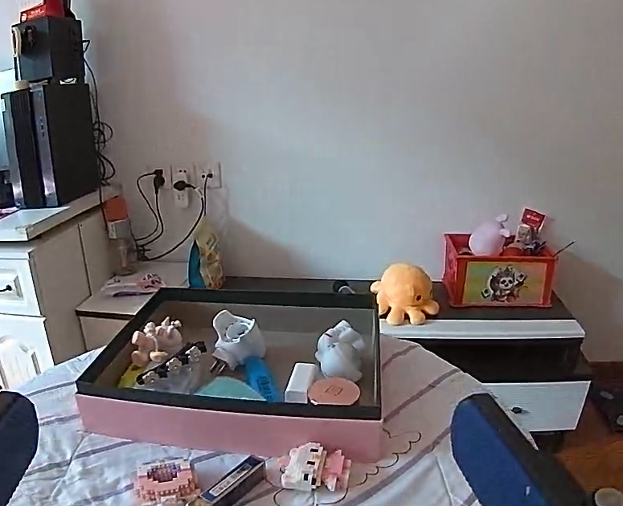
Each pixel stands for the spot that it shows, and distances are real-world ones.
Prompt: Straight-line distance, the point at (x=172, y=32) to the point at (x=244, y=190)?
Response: 57.4 cm.

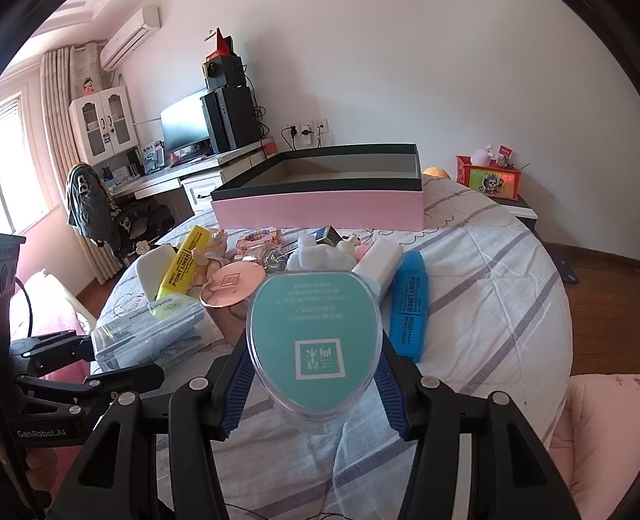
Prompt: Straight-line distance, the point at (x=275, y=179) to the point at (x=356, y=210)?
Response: 26.0 cm.

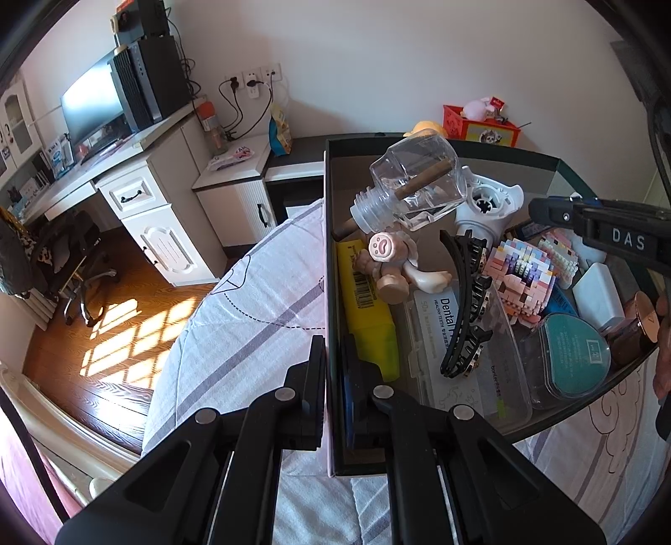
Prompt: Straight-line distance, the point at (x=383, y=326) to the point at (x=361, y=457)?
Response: 7.4 cm.

